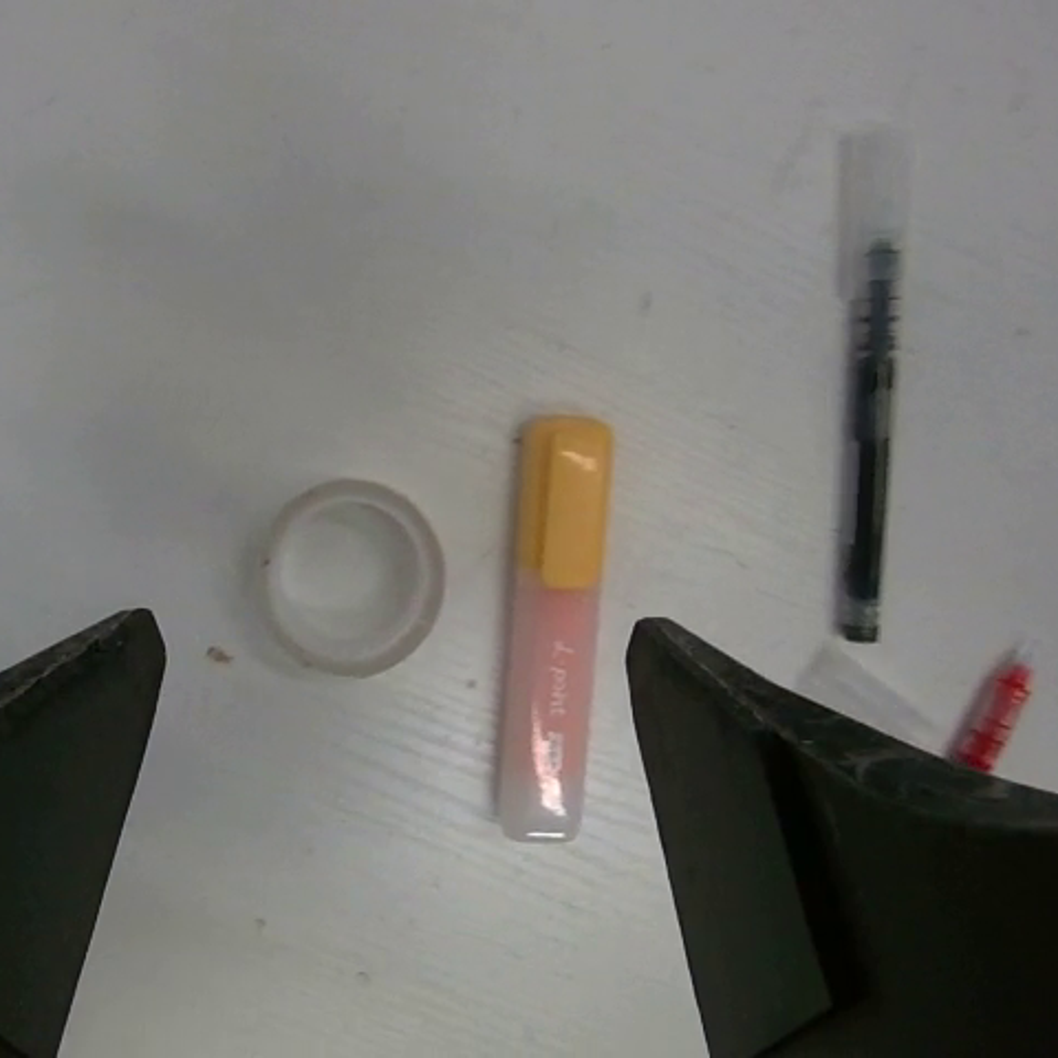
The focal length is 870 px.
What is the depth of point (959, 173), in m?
0.24
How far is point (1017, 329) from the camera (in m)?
0.25
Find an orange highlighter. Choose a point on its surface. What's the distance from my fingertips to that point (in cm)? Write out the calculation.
Where the fingertips would meet: pixel (390, 634), depth ≈ 14.9 cm
Orange highlighter: pixel (567, 450), depth ≈ 22.6 cm
Ahead = object depth − fingertip depth = 22.6 − 14.9 = 7.7 cm
Right of the fingertips ≈ 4.3 cm
Down from the fingertips ≈ -3.9 cm
Total distance = √(ahead² + right² + down²) = √(7.7² + 4.3² + (-3.9)²) = 9.6 cm
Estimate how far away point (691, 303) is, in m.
0.24
